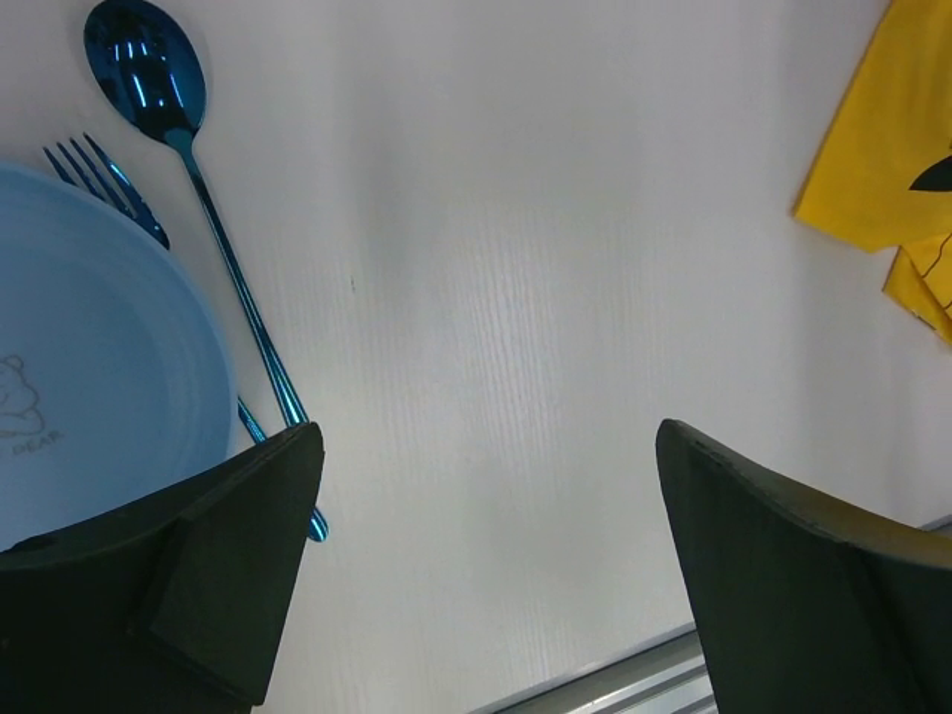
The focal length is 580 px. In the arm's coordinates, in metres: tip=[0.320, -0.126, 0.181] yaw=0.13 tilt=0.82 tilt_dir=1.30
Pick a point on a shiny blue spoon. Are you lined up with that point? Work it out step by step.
Shiny blue spoon: at (194, 164)
Going straight down, the gripper lands at: (369, 356)
Offset right in the picture ~ -0.078 m
Offset up in the picture ~ 0.092 m
Picture right, in the arm's axes = (cos(yaw), sin(yaw)) = (cos(0.13), sin(0.13)) = (0.992, 0.130)
Picture up, in the arm's axes = (-sin(yaw), cos(yaw)) = (-0.130, 0.992)
Move = offset right * picture right + offset up * picture up = -0.078 * (0.992, 0.130) + 0.092 * (-0.130, 0.992) = (-0.089, 0.081) m
Target = tip + move = (0.320, -0.126) + (-0.089, 0.081) = (0.231, -0.045) m
Distance to move = sqrt((-0.089)**2 + 0.081**2) = 0.120 m
Lined up (within 0.02 m)? 0.120 >= 0.02, so no
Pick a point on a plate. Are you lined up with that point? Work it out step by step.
Plate: at (89, 387)
Going straight down, the gripper lands at: (369, 356)
Offset right in the picture ~ -0.127 m
Offset up in the picture ~ -0.007 m
Picture right, in the arm's axes = (cos(yaw), sin(yaw)) = (cos(0.13), sin(0.13)) = (0.992, 0.130)
Picture up, in the arm's axes = (-sin(yaw), cos(yaw)) = (-0.130, 0.992)
Move = offset right * picture right + offset up * picture up = -0.127 * (0.992, 0.130) + (-0.007) * (-0.130, 0.992) = (-0.125, -0.023) m
Target = tip + move = (0.320, -0.126) + (-0.125, -0.023) = (0.195, -0.149) m
Distance to move = sqrt((-0.125)**2 + (-0.023)**2) = 0.127 m
Lined up (within 0.02 m)? 0.127 >= 0.02, so no
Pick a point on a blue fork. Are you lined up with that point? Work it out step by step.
Blue fork: at (142, 216)
Going straight down, the gripper lands at: (369, 356)
Offset right in the picture ~ -0.100 m
Offset up in the picture ~ 0.069 m
Picture right, in the arm's axes = (cos(yaw), sin(yaw)) = (cos(0.13), sin(0.13)) = (0.992, 0.130)
Picture up, in the arm's axes = (-sin(yaw), cos(yaw)) = (-0.130, 0.992)
Move = offset right * picture right + offset up * picture up = -0.100 * (0.992, 0.130) + 0.069 * (-0.130, 0.992) = (-0.108, 0.055) m
Target = tip + move = (0.320, -0.126) + (-0.108, 0.055) = (0.212, -0.071) m
Distance to move = sqrt((-0.108)**2 + 0.055**2) = 0.121 m
Lined up (within 0.02 m)? 0.121 >= 0.02, so no
